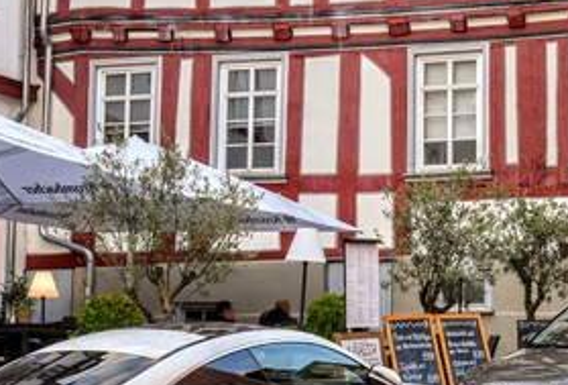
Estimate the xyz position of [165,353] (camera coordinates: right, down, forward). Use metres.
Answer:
(-0.65, 0.88, 9.15)

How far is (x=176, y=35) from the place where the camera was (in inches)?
958

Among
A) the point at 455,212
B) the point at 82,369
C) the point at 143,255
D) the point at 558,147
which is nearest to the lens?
the point at 82,369

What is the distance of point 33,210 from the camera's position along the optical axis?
1904cm

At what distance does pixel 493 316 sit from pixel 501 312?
0.13m

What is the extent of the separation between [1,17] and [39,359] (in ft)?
50.1

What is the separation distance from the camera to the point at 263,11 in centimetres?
2410

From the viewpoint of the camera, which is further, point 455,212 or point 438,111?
point 438,111

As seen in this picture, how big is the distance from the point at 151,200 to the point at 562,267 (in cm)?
643

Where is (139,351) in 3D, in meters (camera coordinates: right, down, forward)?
(-0.80, 0.88, 9.25)

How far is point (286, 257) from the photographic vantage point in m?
22.4

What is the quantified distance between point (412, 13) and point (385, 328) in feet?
23.7

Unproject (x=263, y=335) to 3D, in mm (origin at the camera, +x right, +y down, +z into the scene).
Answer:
(-119, 839, 9774)

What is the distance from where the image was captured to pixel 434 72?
23201mm

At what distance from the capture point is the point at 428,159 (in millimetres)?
23033

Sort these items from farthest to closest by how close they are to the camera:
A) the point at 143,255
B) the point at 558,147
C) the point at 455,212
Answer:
the point at 558,147 → the point at 455,212 → the point at 143,255

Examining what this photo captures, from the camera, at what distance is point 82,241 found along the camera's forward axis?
2388 cm

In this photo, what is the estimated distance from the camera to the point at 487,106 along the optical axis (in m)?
22.8

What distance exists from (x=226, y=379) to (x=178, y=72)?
50.5 feet

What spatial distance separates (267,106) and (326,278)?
2.73m

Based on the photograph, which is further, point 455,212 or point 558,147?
point 558,147

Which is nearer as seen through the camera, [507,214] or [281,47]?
[507,214]

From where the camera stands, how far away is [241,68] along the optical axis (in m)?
24.2
